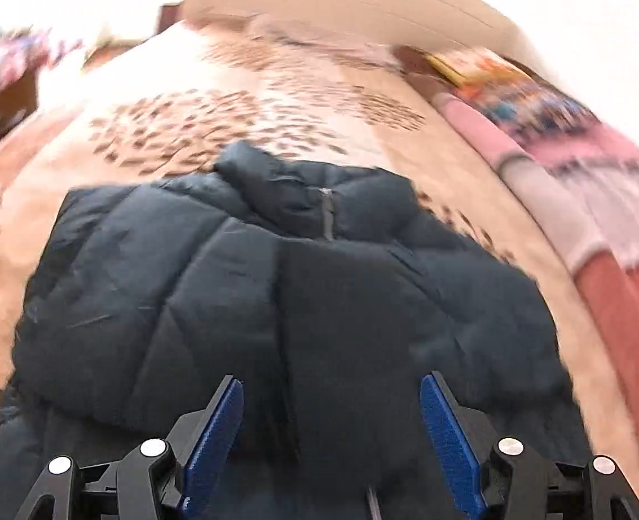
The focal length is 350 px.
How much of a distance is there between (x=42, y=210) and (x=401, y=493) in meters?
0.452

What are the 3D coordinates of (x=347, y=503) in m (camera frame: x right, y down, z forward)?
(0.016, 0.146, 0.170)

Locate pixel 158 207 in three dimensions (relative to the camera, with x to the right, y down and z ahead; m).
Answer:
(-0.125, -0.043, 0.246)

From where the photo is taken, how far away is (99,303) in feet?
0.601

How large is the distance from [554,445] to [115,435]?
37.5 cm

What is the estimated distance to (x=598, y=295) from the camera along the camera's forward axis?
0.448 meters

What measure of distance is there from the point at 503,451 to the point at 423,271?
0.279 m

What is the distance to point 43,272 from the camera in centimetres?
19.0

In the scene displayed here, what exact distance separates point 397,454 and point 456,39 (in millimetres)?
2040

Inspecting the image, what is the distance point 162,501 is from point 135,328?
14.6 centimetres

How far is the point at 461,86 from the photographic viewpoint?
44.45 inches

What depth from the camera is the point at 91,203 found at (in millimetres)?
235

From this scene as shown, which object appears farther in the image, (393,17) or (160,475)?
(393,17)

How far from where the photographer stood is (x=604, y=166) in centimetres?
68.7

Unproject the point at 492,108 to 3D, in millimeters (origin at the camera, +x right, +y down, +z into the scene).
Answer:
(539, -496, 923)

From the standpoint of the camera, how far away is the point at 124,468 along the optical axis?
59 mm

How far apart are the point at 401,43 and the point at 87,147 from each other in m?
1.671

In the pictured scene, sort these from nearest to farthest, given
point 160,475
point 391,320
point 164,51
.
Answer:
point 160,475 → point 391,320 → point 164,51

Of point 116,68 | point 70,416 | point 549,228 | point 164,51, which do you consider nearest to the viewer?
point 70,416

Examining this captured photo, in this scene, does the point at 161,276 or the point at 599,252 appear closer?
the point at 161,276

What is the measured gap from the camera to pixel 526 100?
2.836ft

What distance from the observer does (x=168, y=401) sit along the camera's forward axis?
0.553 ft

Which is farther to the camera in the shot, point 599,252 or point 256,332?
point 599,252
